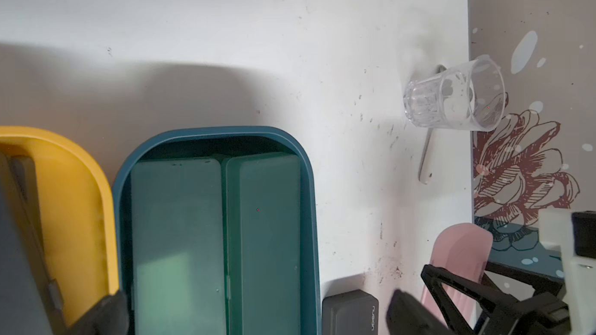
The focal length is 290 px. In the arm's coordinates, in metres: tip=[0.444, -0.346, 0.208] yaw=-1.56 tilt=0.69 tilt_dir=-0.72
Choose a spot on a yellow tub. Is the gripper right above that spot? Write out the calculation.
Yellow tub: pixel (72, 209)
Spot straight below the gripper: (169, 220)
Gap right in the image ≈ -0.064 m
Gap up in the image ≈ 0.006 m
Image right, in the arm's axes = (cos(yaw), sin(yaw)) = (cos(-1.56), sin(-1.56)) = (0.011, -1.000)
Image up, in the arm's axes = (-sin(yaw), cos(yaw)) = (1.000, 0.011)
Move = gap right · image right + gap up · image up = -0.064 · (0.011, -1.000) + 0.006 · (1.000, 0.011) = (0.005, 0.064) m
Goal = tip + move = (0.444, -0.346) + (0.005, 0.064) = (0.449, -0.282) m
Distance to move = √(0.005² + 0.064²) = 0.064 m
Lined up (within 0.02 m)? 0.064 ≥ 0.02, so no
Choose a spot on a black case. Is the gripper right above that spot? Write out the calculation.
Black case: pixel (350, 310)
Spot straight below the gripper: (169, 220)
Gap right in the image ≈ 0.209 m
Gap up in the image ≈ -0.124 m
Image right, in the arm's axes = (cos(yaw), sin(yaw)) = (cos(-1.56), sin(-1.56)) = (0.011, -1.000)
Image up, in the arm's axes = (-sin(yaw), cos(yaw)) = (1.000, 0.011)
Move = gap right · image right + gap up · image up = 0.209 · (0.011, -1.000) + (-0.124) · (1.000, 0.011) = (-0.122, -0.210) m
Goal = tip + move = (0.444, -0.346) + (-0.122, -0.210) = (0.322, -0.556) m
Distance to move = √((-0.122)² + (-0.210)²) = 0.243 m
Lined up (within 0.02 m)? 0.243 ≥ 0.02, so no
